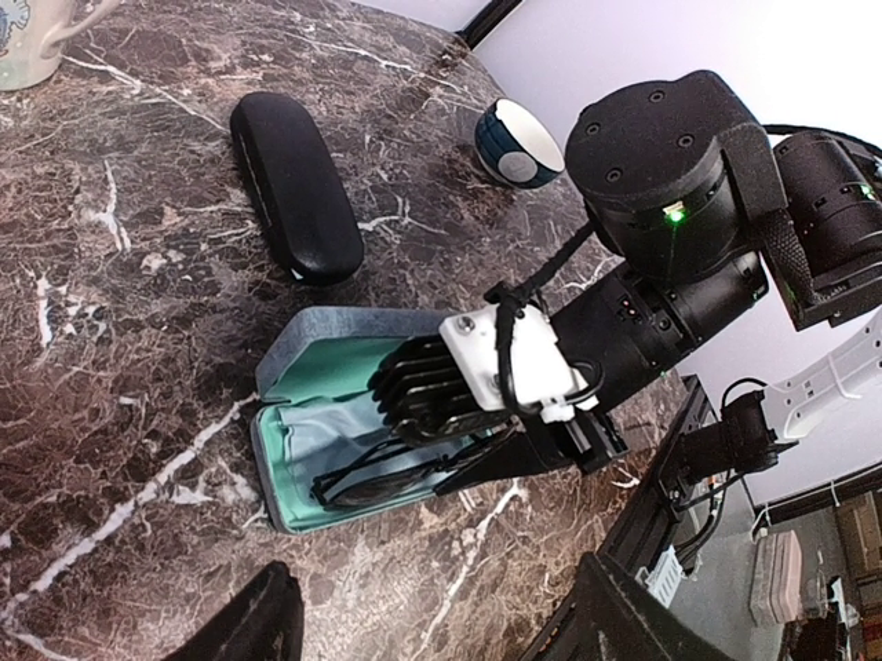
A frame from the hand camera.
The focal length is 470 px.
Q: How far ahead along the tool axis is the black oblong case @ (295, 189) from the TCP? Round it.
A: Still 23 centimeters.
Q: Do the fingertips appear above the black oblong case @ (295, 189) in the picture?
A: No.
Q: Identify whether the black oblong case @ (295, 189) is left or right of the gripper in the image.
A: Left for the black oblong case @ (295, 189).
